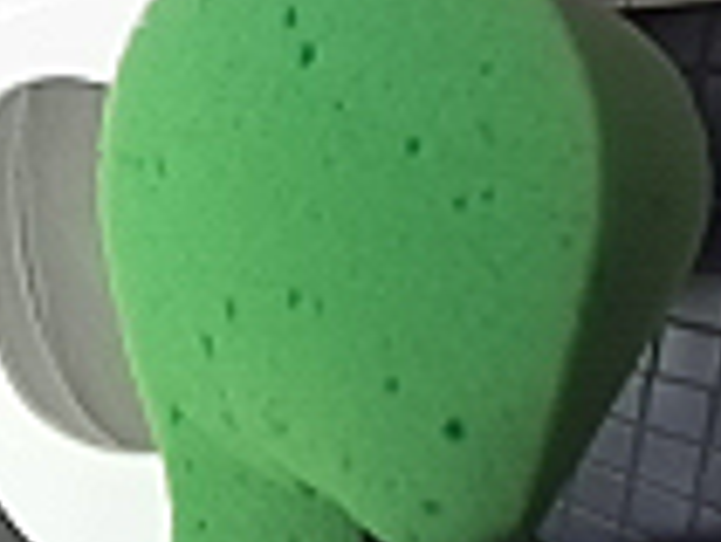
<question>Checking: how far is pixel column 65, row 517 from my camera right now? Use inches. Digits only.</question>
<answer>14.1</answer>
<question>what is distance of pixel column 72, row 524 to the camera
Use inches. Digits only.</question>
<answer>13.9</answer>
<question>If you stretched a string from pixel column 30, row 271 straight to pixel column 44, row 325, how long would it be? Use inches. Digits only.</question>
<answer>1.7</answer>
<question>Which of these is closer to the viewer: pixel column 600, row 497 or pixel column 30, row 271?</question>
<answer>pixel column 30, row 271</answer>
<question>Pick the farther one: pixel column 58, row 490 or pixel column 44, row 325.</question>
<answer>pixel column 44, row 325</answer>
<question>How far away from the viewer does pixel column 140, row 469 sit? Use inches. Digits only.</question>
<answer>12.6</answer>
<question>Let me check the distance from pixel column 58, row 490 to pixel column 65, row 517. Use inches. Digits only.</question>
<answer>0.7</answer>
